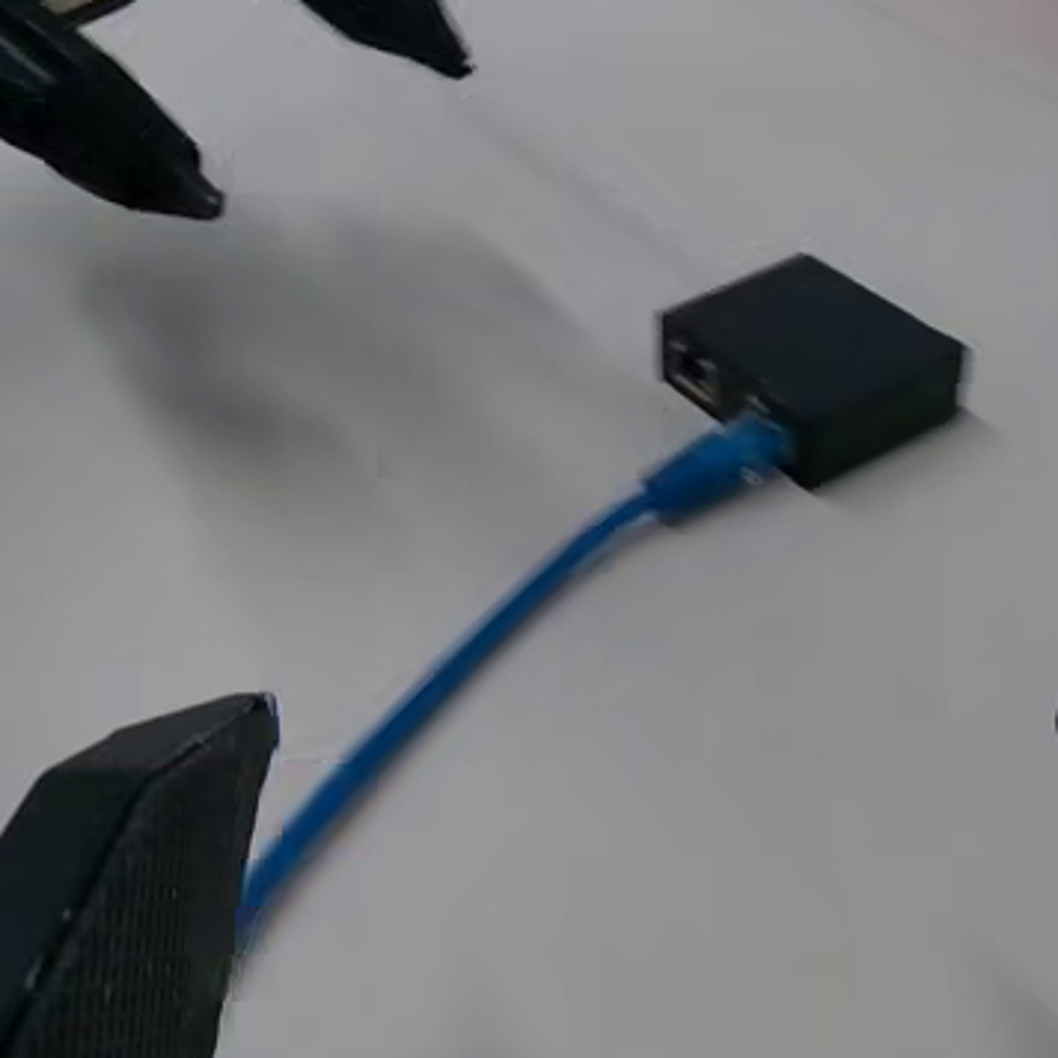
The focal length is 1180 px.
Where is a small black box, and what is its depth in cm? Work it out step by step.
Location: (794, 340)
Edge pixels: (719, 289), (911, 438)
Size in pixels = √((911 − 719)² + (438 − 289)²) = 243 px
Actual size ≈ 5.6 cm
Distance from the camera = focal length × actual size / size in pixels = 1180 × 5.6 / 243 = 27.2 cm
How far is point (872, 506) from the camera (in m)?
0.240
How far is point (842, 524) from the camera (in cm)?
23.7
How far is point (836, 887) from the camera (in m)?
0.177
